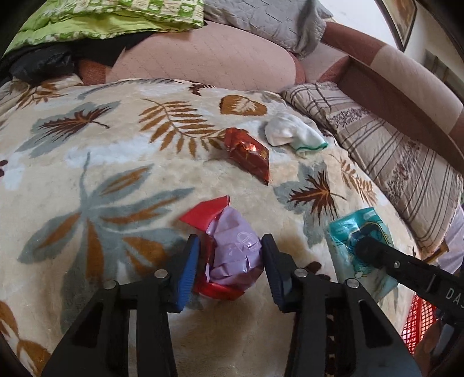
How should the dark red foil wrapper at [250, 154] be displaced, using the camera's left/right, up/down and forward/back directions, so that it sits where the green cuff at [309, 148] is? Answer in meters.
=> 0.11 m to the right, then 0.03 m up, then 0.07 m forward
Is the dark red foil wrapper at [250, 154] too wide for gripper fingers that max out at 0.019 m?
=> Yep
